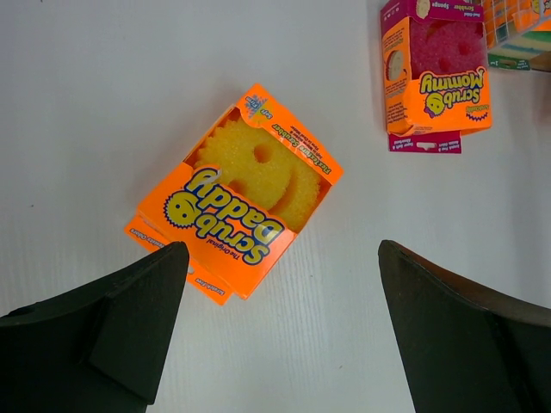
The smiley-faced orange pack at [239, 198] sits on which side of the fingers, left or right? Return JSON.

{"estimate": "left"}

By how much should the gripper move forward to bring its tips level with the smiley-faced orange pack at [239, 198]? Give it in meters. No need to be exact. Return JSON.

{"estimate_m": 0.09}

